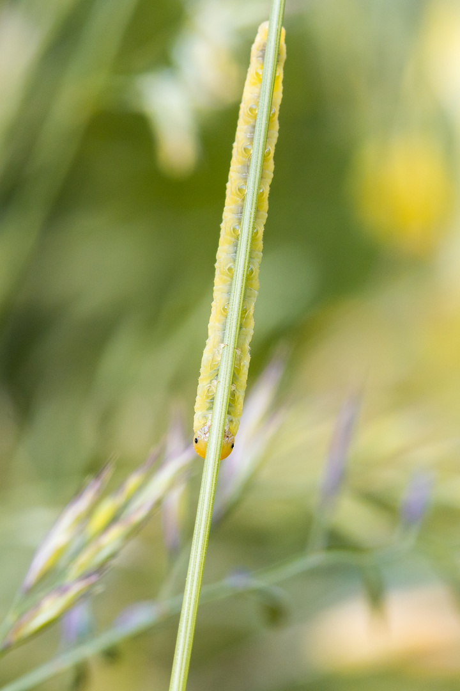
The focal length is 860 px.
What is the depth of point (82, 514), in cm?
4.6
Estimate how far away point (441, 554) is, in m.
0.059
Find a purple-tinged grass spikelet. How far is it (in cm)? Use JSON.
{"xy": [66, 528], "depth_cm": 4.6}
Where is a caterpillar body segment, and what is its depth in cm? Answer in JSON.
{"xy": [231, 253], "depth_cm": 4.4}
